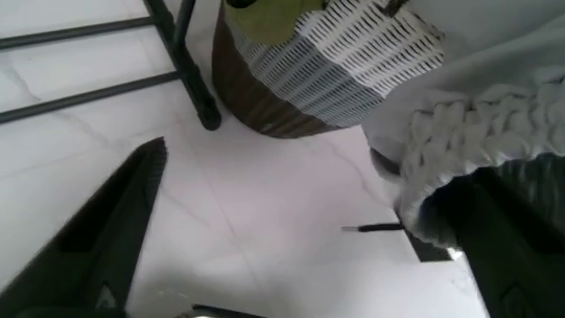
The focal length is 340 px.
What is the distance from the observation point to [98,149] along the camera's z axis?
62.8cm

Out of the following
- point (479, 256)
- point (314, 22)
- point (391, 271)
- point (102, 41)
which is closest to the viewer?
point (479, 256)

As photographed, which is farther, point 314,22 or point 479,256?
point 314,22

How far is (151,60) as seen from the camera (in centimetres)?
72.7

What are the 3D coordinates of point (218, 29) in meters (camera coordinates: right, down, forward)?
(-0.126, -0.256, 0.660)

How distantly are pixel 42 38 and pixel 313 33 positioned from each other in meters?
0.548

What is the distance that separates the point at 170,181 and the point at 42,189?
0.725 feet

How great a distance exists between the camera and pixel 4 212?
536mm

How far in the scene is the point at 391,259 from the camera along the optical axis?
824mm

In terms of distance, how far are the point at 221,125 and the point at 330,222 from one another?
33.6 cm

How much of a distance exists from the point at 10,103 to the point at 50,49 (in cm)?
13.2

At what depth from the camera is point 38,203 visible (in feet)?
1.837

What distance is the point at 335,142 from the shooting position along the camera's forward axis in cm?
88.0

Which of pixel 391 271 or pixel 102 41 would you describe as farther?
pixel 391 271

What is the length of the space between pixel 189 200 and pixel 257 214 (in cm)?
14.7

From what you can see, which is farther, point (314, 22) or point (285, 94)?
point (285, 94)

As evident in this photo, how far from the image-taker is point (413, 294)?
2.676 ft

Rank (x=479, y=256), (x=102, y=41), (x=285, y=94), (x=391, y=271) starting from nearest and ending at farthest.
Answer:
(x=479, y=256), (x=285, y=94), (x=102, y=41), (x=391, y=271)

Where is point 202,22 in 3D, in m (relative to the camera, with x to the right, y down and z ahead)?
(-0.194, -0.329, 0.801)

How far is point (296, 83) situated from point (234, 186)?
0.927 ft

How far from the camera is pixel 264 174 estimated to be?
0.765 metres

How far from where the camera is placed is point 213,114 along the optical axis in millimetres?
731

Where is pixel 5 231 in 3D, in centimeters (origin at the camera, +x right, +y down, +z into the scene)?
(-45.4, 12.0, 52.9)
